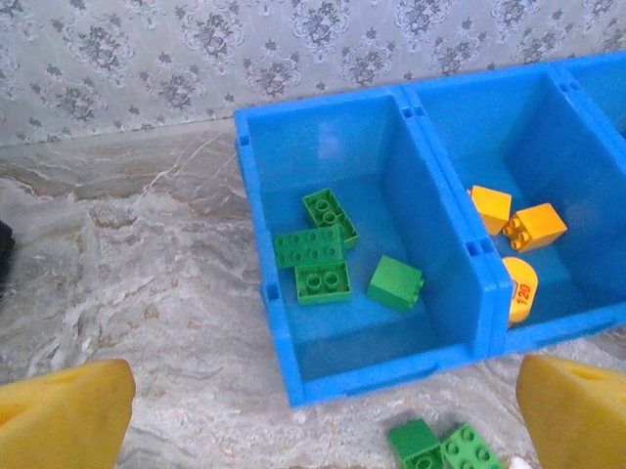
1. Which lies at the greater depth: the spot at pixel <536, 425> or the green bricks located at <323, 249>? Tell me briefly.
The farther one is the green bricks located at <323, 249>.
2. Calculate the distance from the spot at pixel <536, 425> to the spot at pixel <229, 367>. Give it in inches. Tell me briefly.
About 11.4 inches apart.
3. Is the spot at pixel <46, 76> or the spot at pixel <304, 435> the nearer one? Tell me briefly.
The spot at pixel <304, 435>, by the look of it.
4. Would the spot at pixel <42, 104> be more than 40 inches from the camera in this shot? Yes or no?
no
5. Length of the straight line joining the spot at pixel <559, 447> and the green bricks located at <323, 249> (inches)? Tell me briefly.
About 10.9 inches apart.
6. Tell me the distance between the camera and the spot at pixel <559, 447>. Give it in inches. Tell me briefly.
Roughly 3.1 inches from the viewpoint.
7. Let me know the depth of the spot at pixel <229, 367>. Give it in inches. Tell me briefly.
I'd estimate 13.2 inches.
